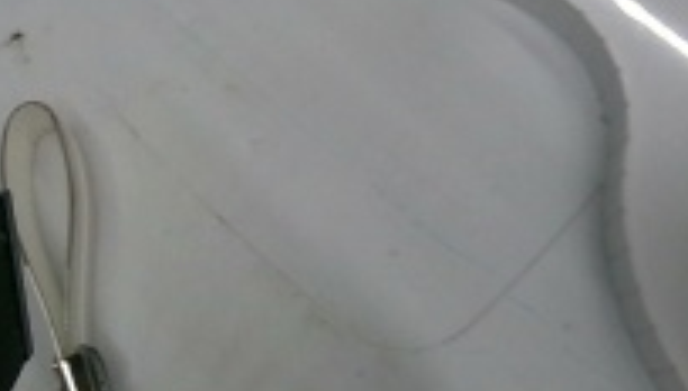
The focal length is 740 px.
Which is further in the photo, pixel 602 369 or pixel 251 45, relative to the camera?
pixel 251 45

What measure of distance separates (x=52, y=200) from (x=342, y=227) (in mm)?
84

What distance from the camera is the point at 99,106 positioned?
217 mm

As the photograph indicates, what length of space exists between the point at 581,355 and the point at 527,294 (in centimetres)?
2.0

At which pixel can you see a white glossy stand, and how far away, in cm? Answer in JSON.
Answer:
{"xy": [662, 106], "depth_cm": 20.5}

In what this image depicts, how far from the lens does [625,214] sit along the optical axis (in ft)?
0.638

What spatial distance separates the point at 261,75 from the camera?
219 millimetres

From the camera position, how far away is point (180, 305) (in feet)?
0.658

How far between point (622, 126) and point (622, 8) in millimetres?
37

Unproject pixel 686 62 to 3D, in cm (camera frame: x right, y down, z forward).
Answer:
(9.5, -3.7, 21.0)

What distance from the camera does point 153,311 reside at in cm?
20.0

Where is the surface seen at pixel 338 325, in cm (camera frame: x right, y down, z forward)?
(-0.2, 3.5, 19.8)

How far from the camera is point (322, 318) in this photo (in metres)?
0.199

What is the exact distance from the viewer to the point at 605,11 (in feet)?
0.705

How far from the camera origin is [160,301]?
0.201 m

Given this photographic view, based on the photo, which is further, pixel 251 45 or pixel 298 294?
pixel 251 45

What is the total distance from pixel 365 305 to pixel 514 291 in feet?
0.131
